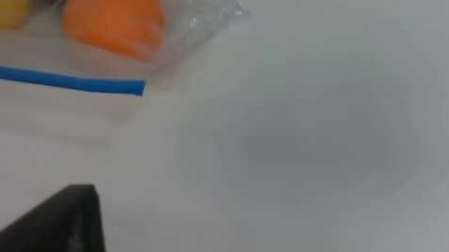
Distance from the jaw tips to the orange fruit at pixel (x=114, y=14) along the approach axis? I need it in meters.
0.338 m.
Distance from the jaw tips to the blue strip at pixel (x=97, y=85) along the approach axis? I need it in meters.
0.260 m.
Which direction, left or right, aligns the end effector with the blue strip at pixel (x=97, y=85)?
Confirmed: left.
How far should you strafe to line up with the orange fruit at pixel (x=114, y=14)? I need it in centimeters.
13.9 cm left, roughly.
